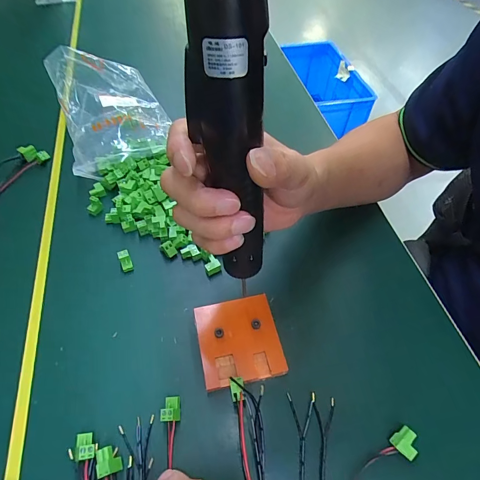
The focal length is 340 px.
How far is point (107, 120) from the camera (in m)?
0.452
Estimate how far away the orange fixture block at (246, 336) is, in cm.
31.8
